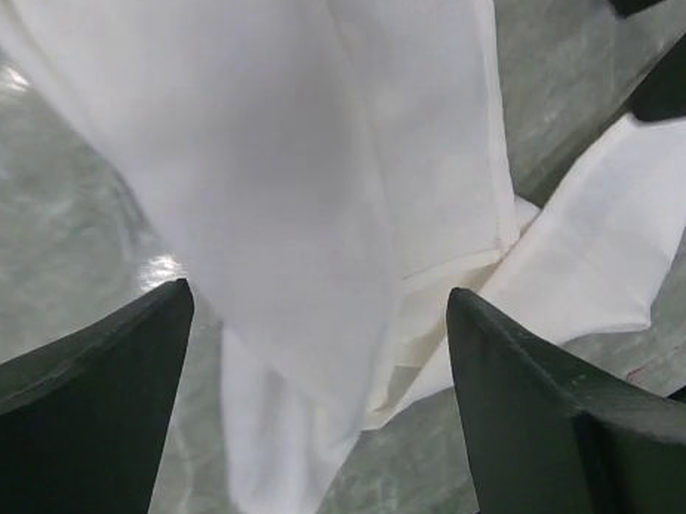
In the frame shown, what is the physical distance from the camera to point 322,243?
0.254m

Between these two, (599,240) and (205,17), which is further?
(599,240)

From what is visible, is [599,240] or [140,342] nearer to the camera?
[140,342]

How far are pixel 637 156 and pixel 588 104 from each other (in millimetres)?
36

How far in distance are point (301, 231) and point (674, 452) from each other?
0.210 m

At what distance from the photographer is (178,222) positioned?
0.815ft

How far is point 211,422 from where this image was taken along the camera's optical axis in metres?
0.298

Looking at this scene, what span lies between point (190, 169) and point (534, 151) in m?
0.165

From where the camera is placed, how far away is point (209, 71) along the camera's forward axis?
0.233 m

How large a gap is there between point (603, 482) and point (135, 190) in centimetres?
22.1

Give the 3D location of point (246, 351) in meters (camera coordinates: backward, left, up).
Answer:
(-0.272, 0.045, -0.044)

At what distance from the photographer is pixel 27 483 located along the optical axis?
0.076 meters

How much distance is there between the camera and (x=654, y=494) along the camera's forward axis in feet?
0.175

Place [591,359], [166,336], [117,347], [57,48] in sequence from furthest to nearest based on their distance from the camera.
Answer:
[591,359]
[57,48]
[166,336]
[117,347]

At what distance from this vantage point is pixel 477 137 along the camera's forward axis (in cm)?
26.6

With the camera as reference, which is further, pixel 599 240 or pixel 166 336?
pixel 599 240

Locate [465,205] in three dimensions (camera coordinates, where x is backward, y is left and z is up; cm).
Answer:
(-26.8, -5.7, 2.4)

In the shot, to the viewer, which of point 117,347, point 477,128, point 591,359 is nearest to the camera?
point 117,347

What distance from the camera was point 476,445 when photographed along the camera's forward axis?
12.1 cm

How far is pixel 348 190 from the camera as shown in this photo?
253 mm

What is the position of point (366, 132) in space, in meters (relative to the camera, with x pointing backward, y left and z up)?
(-0.254, -0.010, 0.055)

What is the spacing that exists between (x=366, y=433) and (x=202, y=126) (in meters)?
0.187

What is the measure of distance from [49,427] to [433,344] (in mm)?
234
